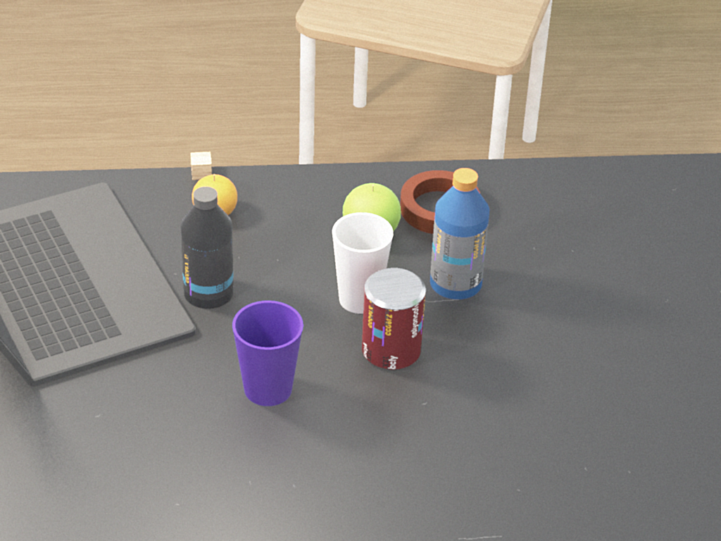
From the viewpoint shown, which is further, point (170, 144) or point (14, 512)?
point (170, 144)

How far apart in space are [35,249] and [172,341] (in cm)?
24.7

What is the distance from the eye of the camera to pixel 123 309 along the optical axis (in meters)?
2.271

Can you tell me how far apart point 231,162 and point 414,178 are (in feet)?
4.438

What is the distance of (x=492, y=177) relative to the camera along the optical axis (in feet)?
8.244

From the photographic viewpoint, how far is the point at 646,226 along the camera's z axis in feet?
8.017

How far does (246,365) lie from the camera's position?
2126 millimetres

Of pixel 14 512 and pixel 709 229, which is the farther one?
pixel 709 229

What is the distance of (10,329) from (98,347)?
0.381 feet

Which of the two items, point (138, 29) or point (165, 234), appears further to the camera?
point (138, 29)

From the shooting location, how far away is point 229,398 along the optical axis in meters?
2.178

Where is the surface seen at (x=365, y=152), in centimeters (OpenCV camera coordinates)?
(1.0, -25.0, 381.0)

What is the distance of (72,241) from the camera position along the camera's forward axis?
236.5 cm

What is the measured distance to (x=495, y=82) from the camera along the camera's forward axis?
401.4 centimetres

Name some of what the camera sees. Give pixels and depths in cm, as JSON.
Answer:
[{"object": "cube", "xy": [201, 165], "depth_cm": 247.2}, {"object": "can", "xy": [393, 318], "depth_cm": 215.9}]

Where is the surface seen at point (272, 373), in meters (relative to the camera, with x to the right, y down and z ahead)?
(-0.104, 0.122, 2.123)

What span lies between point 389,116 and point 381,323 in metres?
1.783

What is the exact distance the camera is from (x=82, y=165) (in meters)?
3.747
